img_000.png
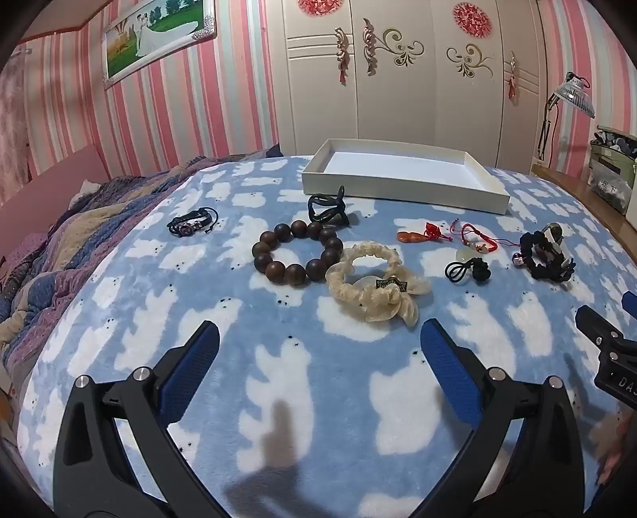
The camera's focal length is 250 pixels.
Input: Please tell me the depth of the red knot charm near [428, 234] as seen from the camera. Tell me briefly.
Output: 27.0 centimeters or so.
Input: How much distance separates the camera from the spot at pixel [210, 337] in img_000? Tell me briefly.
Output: I'd estimate 10.0 centimeters.
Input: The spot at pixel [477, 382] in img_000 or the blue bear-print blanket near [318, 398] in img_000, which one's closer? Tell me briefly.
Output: The spot at pixel [477, 382] in img_000 sits closer.
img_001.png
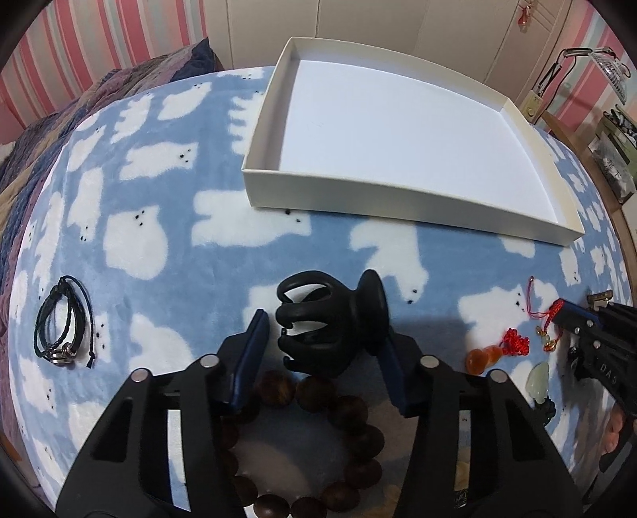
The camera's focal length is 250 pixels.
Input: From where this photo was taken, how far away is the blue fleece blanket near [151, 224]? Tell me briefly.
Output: That's 13.8 centimeters.
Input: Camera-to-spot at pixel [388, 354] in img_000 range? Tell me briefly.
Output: Its depth is about 16.6 centimeters.
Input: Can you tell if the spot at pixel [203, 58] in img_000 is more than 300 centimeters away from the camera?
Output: no
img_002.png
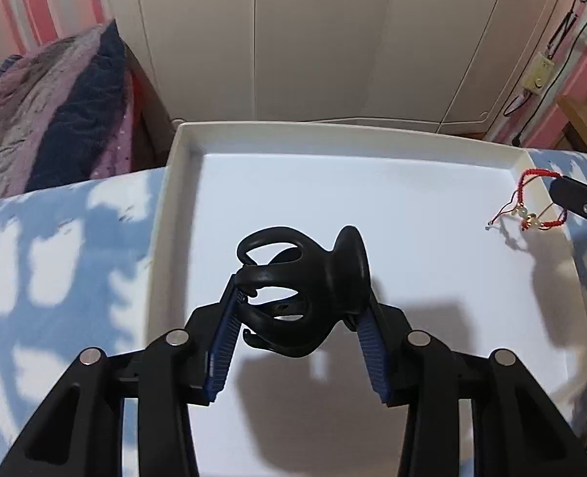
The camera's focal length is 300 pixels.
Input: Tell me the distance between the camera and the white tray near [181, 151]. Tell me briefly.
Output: Looks like 20.6 centimeters.
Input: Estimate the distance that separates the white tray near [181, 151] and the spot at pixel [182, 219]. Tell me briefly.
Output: Roughly 5.1 centimeters in a straight line.
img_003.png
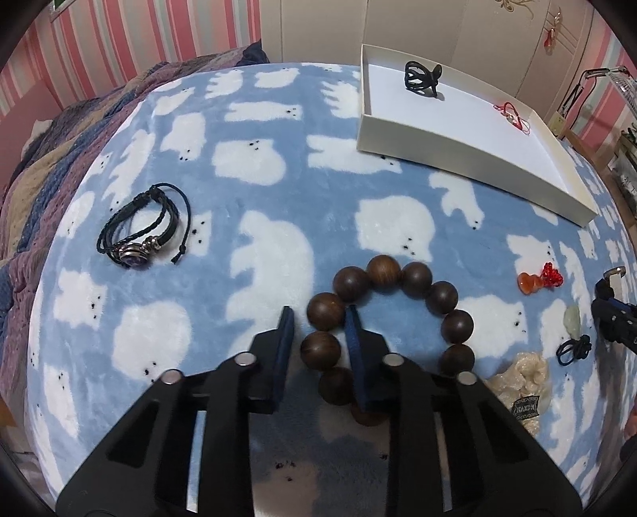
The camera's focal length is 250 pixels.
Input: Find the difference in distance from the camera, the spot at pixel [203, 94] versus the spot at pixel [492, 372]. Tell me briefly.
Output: That's about 11.7 centimeters.
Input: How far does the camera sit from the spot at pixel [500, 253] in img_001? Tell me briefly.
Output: Around 15.9 centimeters.
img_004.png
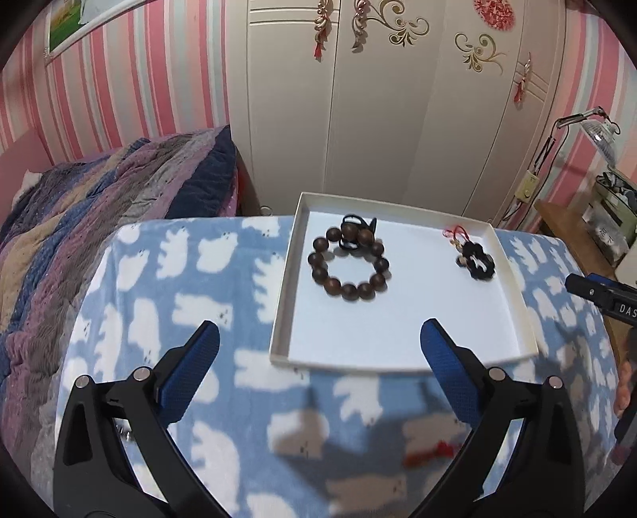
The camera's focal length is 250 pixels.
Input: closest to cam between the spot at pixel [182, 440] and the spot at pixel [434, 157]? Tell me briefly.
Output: The spot at pixel [182, 440] is closer to the camera.
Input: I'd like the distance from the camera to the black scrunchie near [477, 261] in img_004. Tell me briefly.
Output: Estimated at 34.3 centimeters.
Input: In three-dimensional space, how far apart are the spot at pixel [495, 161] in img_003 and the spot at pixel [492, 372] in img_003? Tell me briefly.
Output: Just about 16.5 centimeters.
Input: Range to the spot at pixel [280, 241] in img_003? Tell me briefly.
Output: Close to 14.6 centimeters.
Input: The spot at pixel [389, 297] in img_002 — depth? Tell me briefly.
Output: Approximately 19.8 centimeters.
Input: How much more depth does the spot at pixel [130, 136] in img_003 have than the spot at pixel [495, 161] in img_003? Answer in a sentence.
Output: The spot at pixel [130, 136] in img_003 sits 4.0 centimeters further back.
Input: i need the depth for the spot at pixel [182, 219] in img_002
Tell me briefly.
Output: The depth is 20.5 centimeters.
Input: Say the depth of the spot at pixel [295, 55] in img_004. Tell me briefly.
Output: It's about 66.6 centimeters away.
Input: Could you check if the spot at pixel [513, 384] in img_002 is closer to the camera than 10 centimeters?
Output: yes
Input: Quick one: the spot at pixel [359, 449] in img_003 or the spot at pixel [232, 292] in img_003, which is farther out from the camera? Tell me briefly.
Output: That's the spot at pixel [232, 292] in img_003.
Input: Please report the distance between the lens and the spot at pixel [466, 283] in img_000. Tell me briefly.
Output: That's 21.2 centimeters.
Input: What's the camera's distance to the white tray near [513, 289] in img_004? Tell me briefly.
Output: Looks like 28.3 centimeters.
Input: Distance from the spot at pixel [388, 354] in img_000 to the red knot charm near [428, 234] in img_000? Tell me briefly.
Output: Looks like 16.2 centimeters.
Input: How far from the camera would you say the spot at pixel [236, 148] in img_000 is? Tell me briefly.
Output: I'd estimate 179.0 centimeters.
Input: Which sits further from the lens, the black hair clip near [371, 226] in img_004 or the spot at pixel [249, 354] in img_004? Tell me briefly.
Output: Farther: the black hair clip near [371, 226] in img_004
